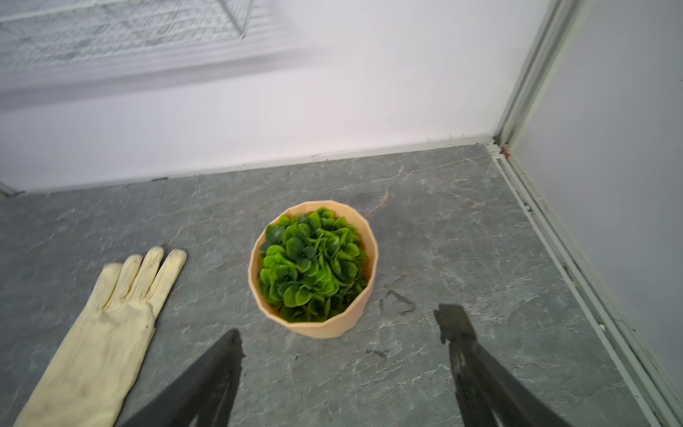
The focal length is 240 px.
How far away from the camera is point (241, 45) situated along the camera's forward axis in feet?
1.28

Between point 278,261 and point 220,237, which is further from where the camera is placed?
point 220,237

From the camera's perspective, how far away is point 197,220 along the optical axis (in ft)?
1.50

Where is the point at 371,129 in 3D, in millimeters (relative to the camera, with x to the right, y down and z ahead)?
(56, -150, 506)

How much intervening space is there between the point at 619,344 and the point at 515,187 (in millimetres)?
243

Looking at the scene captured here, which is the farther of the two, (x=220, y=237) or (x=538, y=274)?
(x=220, y=237)

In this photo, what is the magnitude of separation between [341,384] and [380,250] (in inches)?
6.82

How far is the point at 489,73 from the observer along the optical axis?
440mm

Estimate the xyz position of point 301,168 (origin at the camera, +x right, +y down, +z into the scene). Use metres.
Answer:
(-0.094, -0.074, 0.514)

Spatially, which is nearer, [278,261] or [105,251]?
[278,261]

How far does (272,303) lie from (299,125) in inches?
13.73

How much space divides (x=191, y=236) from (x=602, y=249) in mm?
656

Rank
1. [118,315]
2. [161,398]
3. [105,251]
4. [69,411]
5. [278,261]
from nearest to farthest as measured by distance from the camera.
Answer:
[161,398] < [278,261] < [69,411] < [118,315] < [105,251]

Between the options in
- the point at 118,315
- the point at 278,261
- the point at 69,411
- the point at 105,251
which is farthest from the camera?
the point at 105,251

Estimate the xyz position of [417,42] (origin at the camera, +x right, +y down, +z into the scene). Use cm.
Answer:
(11.9, -25.3, 39.9)

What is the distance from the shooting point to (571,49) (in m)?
0.37

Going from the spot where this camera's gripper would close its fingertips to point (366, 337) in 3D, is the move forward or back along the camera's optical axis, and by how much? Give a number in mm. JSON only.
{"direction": "forward", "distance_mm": 215}

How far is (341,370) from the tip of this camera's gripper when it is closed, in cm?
24.0

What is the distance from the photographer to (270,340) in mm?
320

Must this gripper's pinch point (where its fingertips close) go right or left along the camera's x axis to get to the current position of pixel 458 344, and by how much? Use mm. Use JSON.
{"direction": "right", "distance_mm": 42}

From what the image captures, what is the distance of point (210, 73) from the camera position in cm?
41.7

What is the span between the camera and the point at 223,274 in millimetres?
384

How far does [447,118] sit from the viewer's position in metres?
0.50

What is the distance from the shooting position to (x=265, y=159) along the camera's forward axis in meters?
0.54

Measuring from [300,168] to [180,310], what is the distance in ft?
1.02

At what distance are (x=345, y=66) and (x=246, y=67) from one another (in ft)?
0.56

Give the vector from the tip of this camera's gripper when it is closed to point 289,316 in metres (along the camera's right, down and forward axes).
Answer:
(-0.058, 0.058, 0.157)
